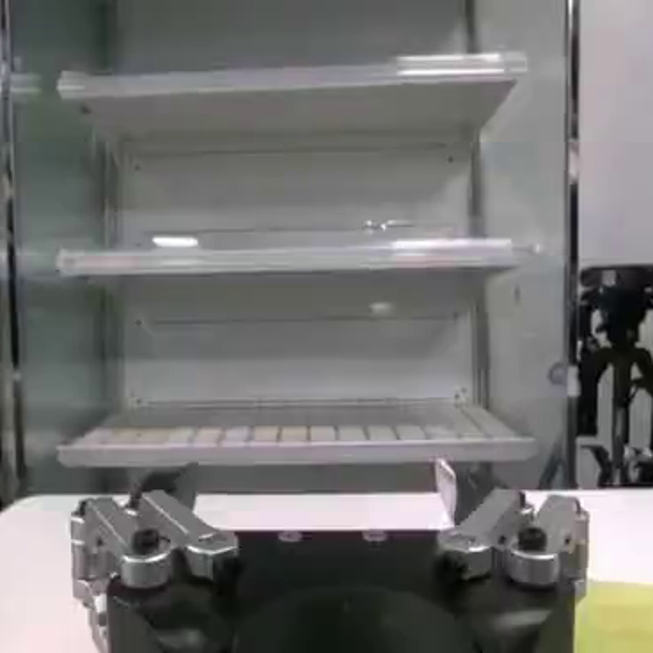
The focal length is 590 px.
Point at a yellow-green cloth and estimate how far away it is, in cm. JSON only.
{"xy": [632, 618], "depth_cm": 39.1}
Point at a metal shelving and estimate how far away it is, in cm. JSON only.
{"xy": [419, 432], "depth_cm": 118.2}
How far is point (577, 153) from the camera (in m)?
0.966
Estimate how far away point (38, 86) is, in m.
1.103
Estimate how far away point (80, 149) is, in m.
1.309
